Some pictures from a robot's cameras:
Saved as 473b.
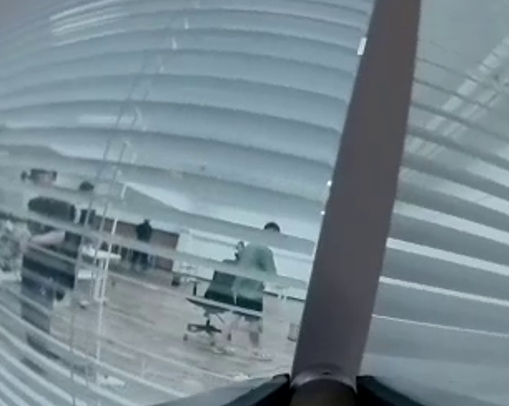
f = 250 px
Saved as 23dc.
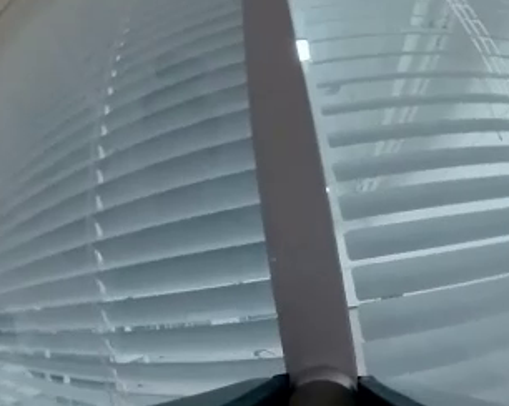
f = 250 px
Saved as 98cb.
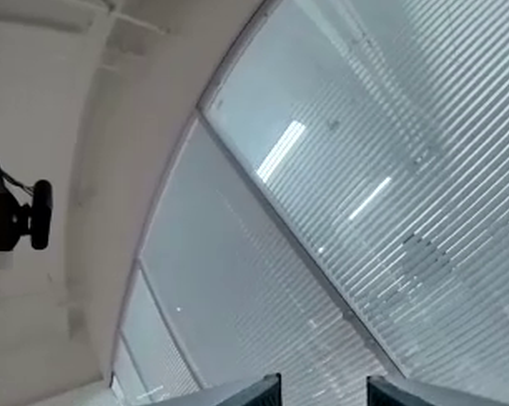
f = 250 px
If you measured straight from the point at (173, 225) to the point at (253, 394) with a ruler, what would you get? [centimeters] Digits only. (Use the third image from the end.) 11.0
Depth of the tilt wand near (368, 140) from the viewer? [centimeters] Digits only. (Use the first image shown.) 11.8
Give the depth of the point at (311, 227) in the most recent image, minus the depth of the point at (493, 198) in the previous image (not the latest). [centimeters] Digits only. 61.8
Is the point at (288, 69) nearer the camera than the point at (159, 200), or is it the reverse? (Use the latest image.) point at (288, 69)
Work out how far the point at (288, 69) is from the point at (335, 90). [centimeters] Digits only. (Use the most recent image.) 21.6
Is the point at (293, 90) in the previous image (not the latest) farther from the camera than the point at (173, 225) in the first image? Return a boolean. false
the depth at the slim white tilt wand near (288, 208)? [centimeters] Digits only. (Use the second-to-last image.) 11.2
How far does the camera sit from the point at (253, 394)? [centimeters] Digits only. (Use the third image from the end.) 7.8
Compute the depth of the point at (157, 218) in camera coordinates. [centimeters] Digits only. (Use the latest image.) 143.1
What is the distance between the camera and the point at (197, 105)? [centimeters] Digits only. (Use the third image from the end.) 16.7
